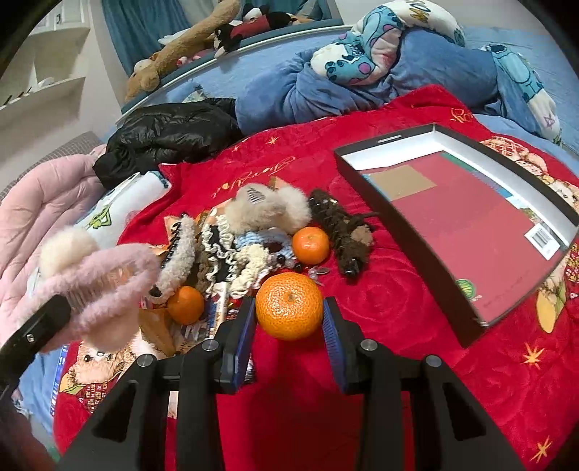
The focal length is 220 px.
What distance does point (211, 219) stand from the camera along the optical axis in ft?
0.81

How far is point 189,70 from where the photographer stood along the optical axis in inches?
34.15

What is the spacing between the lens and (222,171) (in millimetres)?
522

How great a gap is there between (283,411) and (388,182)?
278 mm

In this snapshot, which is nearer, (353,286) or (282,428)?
(282,428)

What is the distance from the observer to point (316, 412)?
11.6 cm

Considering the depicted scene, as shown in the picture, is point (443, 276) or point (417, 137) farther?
point (417, 137)

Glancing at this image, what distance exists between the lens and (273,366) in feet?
0.50

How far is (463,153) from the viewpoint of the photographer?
0.815 feet

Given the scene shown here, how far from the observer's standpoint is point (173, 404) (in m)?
0.14

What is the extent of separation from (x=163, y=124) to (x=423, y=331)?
89.5cm

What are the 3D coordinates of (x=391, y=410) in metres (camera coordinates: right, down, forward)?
(0.029, 0.046, 0.045)

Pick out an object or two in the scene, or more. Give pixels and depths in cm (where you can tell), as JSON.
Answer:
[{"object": "red blanket", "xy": [397, 326], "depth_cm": 14.0}, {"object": "black jacket", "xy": [170, 134], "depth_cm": 61.1}, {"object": "pink quilt", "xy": [40, 202]}, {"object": "large mandarin", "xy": [290, 307], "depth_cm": 10.7}]

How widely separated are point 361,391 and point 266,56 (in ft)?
4.38

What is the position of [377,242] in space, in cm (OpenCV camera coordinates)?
(8.9, -0.4, 21.1)

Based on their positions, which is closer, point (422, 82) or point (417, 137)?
point (417, 137)

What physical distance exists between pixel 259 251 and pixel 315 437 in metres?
0.16

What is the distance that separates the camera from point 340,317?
100mm
